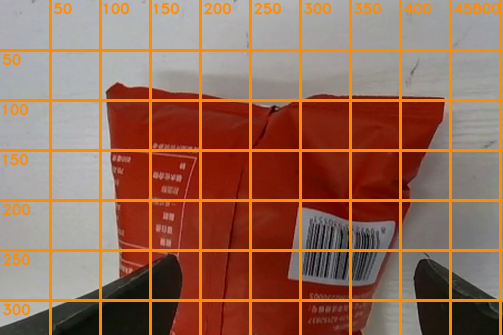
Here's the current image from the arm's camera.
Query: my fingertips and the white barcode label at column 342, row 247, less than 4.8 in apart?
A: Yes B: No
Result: A
